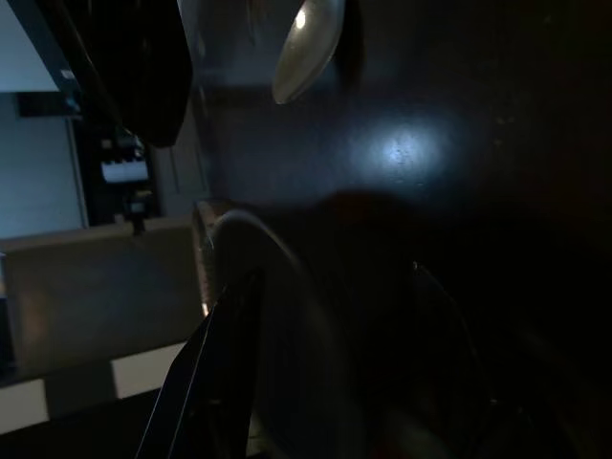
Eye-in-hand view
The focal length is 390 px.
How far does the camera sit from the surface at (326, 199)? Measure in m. 0.166 metres
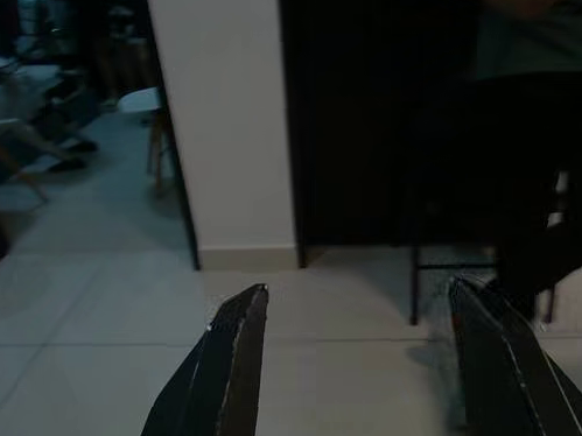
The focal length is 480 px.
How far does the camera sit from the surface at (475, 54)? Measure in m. 0.951 metres
